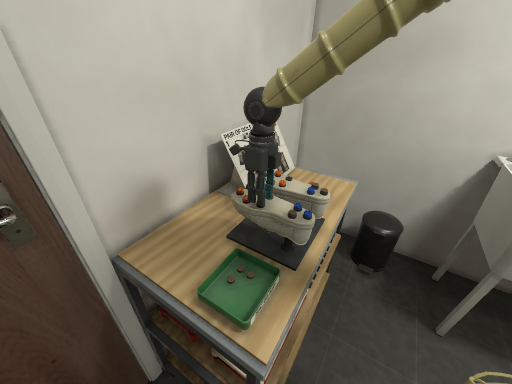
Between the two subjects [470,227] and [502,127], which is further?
[470,227]

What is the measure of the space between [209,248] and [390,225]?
123.7 centimetres

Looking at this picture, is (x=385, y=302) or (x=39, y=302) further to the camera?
(x=385, y=302)

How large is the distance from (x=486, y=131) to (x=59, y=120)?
1.791 m

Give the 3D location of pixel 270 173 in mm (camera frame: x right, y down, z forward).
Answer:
(39, -50, 597)

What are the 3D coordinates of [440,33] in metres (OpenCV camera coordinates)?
(0.923, -0.793, 1.104)

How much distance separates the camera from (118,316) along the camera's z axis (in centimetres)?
74.3

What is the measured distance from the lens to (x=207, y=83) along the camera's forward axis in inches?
31.09

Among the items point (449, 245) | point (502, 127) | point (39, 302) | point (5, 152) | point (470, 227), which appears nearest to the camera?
point (5, 152)

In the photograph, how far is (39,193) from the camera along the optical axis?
1.582 ft

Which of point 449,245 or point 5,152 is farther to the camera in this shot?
point 449,245

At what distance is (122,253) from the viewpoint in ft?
2.198

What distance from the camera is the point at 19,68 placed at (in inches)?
15.89

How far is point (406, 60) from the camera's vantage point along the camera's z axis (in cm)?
121.5

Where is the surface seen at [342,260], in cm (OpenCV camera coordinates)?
(64.7, 51.2, 165.2)

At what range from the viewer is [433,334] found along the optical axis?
1.218m

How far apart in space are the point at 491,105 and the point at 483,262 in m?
0.999

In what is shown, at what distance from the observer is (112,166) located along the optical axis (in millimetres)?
594

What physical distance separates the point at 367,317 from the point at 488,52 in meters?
1.488

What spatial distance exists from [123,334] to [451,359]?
60.62 inches

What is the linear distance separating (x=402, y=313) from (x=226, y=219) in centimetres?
126.4

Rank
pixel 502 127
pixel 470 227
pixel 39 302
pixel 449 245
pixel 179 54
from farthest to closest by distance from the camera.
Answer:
pixel 449 245 → pixel 470 227 → pixel 502 127 → pixel 179 54 → pixel 39 302

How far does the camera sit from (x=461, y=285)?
1487 mm
